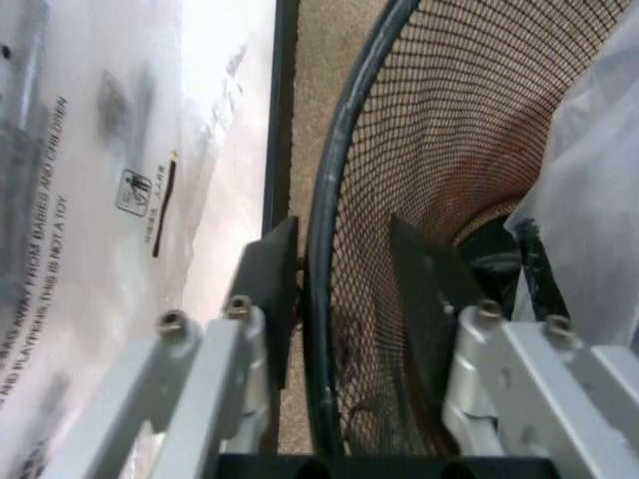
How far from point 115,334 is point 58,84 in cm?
8.2

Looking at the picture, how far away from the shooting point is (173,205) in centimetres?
16.6

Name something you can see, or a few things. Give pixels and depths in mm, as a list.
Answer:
- printed white bag (90, 200): 126 mm

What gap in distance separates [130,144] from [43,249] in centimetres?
4.7

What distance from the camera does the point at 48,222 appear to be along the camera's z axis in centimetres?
11.2

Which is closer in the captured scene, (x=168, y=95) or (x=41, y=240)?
(x=41, y=240)

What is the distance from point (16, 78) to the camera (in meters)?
0.101

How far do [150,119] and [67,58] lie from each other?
0.038m

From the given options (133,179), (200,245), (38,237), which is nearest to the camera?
(38,237)

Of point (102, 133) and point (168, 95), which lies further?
point (168, 95)

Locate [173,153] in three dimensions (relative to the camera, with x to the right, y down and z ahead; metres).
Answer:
(-0.073, -0.033, 0.162)

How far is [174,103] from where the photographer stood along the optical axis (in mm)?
160

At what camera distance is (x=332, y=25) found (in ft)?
1.407

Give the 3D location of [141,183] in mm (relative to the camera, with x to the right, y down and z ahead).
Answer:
(-81, -20, 147)

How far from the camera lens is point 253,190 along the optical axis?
329 millimetres

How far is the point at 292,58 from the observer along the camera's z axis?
1.375ft

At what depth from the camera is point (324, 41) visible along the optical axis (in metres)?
0.428
